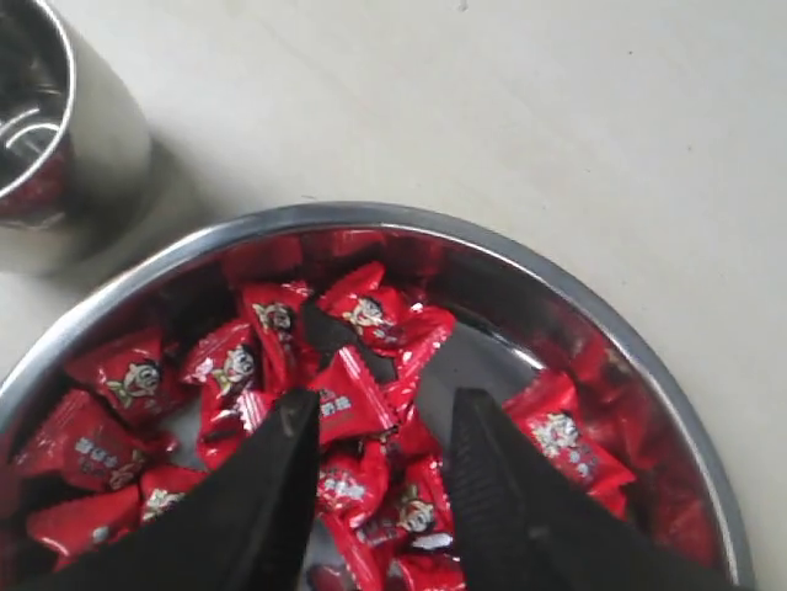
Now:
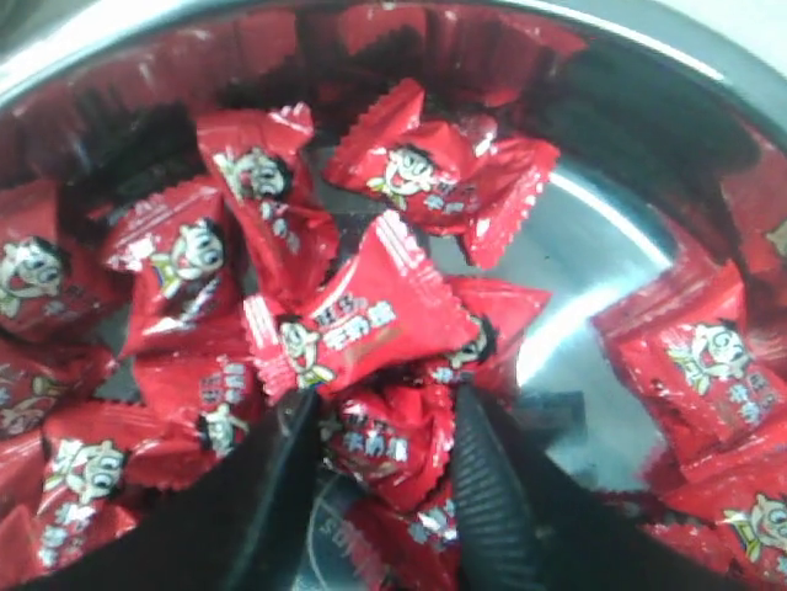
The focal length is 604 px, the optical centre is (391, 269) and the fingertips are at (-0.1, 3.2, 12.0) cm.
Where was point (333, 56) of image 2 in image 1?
[323, 252]
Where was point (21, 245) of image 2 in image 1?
[139, 364]
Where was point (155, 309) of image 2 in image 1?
[217, 404]
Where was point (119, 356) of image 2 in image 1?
[179, 439]
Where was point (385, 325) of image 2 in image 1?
[344, 410]
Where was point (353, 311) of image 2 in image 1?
[326, 399]
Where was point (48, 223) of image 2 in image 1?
[155, 351]
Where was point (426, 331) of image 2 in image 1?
[368, 415]
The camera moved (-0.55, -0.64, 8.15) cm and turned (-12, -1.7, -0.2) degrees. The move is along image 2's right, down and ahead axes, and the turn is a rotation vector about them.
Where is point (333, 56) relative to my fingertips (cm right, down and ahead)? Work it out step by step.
Same point in image 1: (323, 252)
Lens distortion: small
Corrected for the turn = (323, 252) rotated by (12, 1.7, 0.2) degrees = (340, 123)
Shift in y = 123 - 56 = 67 px
Pixels from centre = 123 - 269 = -146 px
Depth = (focal length × move down - pixels from centre × move ahead) / shift = (604 × (-0.64) - (-146) × 8.15) / 67 = (-386.56 - (-1189.9)) / 67 = 803.34 / 67 = 12.0 cm
Right of the camera = (x - centre x) × depth / focal length = (333 - 391) × 12.0 / 604 = -1.2 cm
Down from the camera = (y - centre y) × depth / focal length = (56 - 269) × 12.0 / 604 = -4.2 cm
Offset = (right, down, depth) - fingertips = (-1.2, -4.2, 12.0) - (-0.1, 3.2, 12.0) = (-1.1, -7.4, 0.0) cm
Between the fingers? no
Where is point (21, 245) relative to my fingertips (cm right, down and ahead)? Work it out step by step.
Same point in image 1: (139, 364)
Lens distortion: small
Corrected for the turn = (139, 364) rotated by (12, 1.7, 0.2) degrees = (162, 235)
Shift in x = 162 - 21 = 141 px
Pixels from centre = 162 - 391 = -229 px
Depth = (focal length × move right - pixels from centre × move ahead) / shift = (604 × (-0.55) - (-229) × 8.15) / 141 = (-332.2 - (-1866.35)) / 141 = 1534.15 / 141 = 10.9 cm
Right of the camera = (x - centre x) × depth / focal length = (21 - 391) × 10.9 / 604 = -6.7 cm
Down from the camera = (y - centre y) × depth / focal length = (245 - 269) × 10.9 / 604 = -0.4 cm
Offset = (right, down, depth) - fingertips = (-6.7, -0.4, 10.9) - (-0.1, 3.2, 12.0) = (-6.6, -3.6, -1.1) cm
Between the fingers? no
